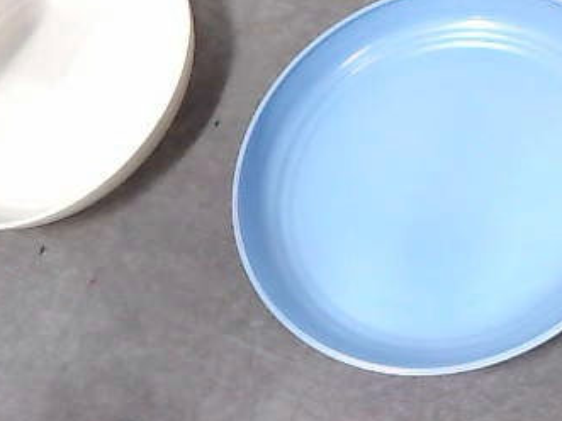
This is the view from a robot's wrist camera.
point <252, 207> depth value ... 38.1 cm.
point <151, 50> to point <275, 206> dist ... 14.3 cm.
point <0, 140> camera depth ... 49.2 cm.
point <172, 134> camera distance ... 45.0 cm.
camera-to-point <275, 206> distance ... 38.6 cm.
point <151, 50> behind point <442, 21> (depth) ... 7.7 cm.
measured depth of point <406, 291> ... 34.7 cm.
true distance point <0, 140> to point <172, 134> ... 11.4 cm.
